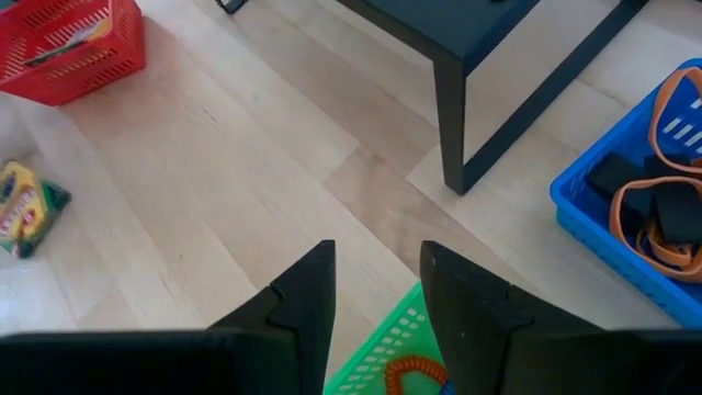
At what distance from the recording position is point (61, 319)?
0.31m

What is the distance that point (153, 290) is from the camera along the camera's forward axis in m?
0.30

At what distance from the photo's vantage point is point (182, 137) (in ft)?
1.13

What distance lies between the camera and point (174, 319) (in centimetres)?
28.4

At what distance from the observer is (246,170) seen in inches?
12.31

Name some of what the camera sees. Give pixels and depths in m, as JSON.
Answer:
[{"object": "blue basket", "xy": [635, 209], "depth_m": 0.196}, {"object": "green basket", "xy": [383, 340], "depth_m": 0.196}]

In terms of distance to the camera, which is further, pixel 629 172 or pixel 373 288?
pixel 373 288

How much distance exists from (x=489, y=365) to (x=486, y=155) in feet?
0.71

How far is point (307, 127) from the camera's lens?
1.019ft

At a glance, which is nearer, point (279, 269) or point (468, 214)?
point (468, 214)

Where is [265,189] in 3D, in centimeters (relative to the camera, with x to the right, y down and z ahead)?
(-7.1, -0.6, 30.1)

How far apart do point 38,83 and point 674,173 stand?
0.54m

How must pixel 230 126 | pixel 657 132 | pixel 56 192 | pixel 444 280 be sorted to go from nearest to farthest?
pixel 444 280
pixel 657 132
pixel 230 126
pixel 56 192

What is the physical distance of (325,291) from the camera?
0.08m

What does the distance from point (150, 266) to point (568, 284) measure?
12.63 inches

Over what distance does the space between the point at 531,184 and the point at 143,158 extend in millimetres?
346

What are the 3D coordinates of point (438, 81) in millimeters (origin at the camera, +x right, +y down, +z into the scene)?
(36, -47, 145)

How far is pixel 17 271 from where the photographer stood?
34.3cm
